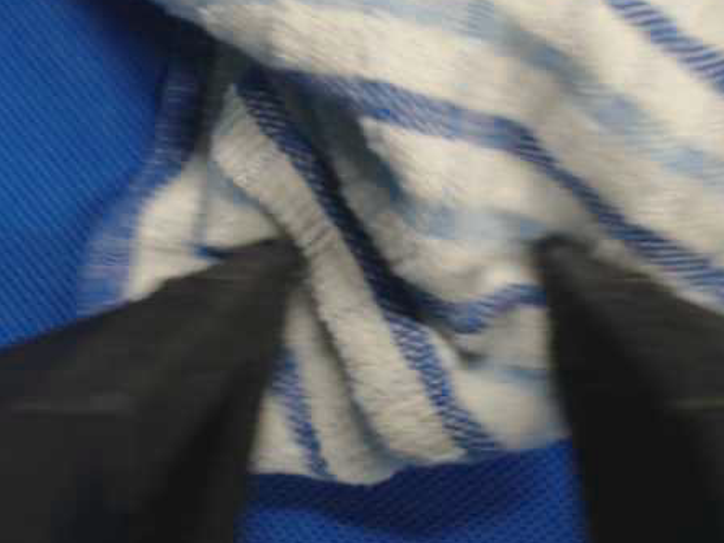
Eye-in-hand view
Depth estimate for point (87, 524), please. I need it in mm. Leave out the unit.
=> 92
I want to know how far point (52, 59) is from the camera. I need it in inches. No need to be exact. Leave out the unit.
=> 7
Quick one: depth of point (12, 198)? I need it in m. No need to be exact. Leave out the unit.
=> 0.17
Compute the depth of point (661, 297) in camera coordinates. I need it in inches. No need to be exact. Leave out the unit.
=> 5
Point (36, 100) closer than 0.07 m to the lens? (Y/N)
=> N
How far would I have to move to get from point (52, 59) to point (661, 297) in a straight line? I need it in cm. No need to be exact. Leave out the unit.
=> 10
